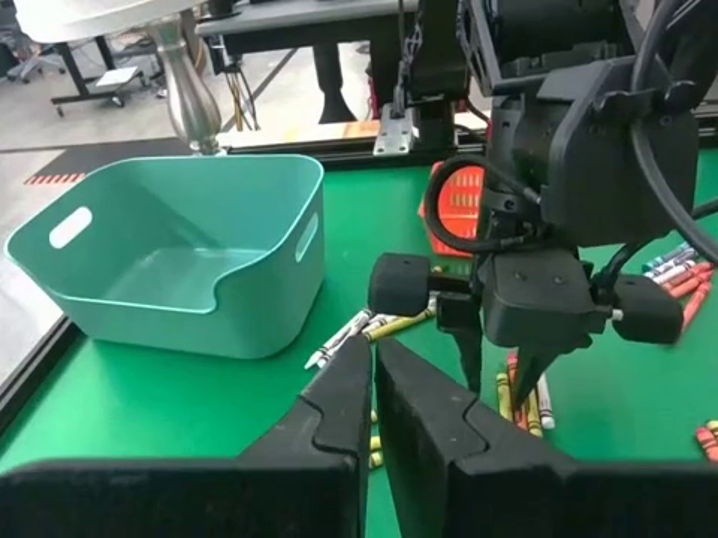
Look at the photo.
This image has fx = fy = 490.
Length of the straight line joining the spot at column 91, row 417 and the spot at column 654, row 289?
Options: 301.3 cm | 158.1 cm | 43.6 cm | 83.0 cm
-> 43.6 cm
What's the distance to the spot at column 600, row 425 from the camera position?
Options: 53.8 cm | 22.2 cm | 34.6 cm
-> 34.6 cm
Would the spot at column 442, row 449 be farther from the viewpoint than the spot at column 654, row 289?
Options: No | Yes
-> No
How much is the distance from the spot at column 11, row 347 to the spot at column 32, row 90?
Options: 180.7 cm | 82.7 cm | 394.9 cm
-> 394.9 cm
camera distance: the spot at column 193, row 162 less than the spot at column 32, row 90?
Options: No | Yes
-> Yes
